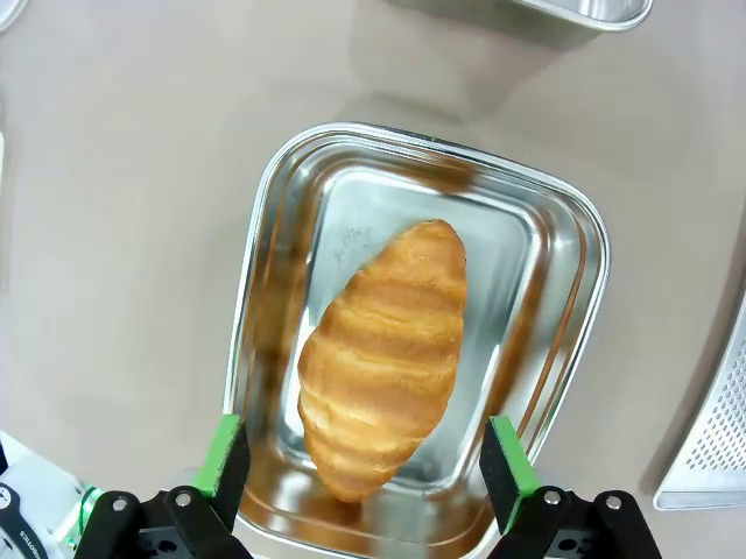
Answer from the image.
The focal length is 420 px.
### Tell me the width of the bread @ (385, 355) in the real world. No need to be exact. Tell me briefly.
Measured across, the bread @ (385, 355) comes to 66 mm.

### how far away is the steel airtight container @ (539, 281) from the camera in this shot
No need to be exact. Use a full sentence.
By my estimate, the steel airtight container @ (539, 281) is 179 mm from the camera.

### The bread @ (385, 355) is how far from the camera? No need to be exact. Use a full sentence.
The picture puts the bread @ (385, 355) at a depth of 167 mm.

